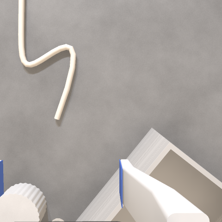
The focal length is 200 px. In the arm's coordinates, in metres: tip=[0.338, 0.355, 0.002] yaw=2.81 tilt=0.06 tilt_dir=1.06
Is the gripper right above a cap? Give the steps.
Cap: pixel (19, 205)
Where the gripper would land: (78, 144)
Offset right in the image ≈ -0.060 m
Offset up in the image ≈ -0.057 m
Image right, in the arm's axes = (cos(yaw), sin(yaw)) = (cos(2.81), sin(2.81)) = (-0.946, 0.326)
Image up, in the arm's axes = (-sin(yaw), cos(yaw)) = (-0.326, -0.946)
Move = offset right × image right + offset up × image up = -0.060 × (-0.946, 0.326) + (-0.057) × (-0.326, -0.946) = (0.075, 0.034) m
New position = tip + move = (0.338, 0.355) + (0.075, 0.034) = (0.413, 0.389) m
Length of the move = √(0.075² + 0.034²) = 0.082 m
Lined up (within 0.02 m)? 0.082 ≥ 0.02, so no
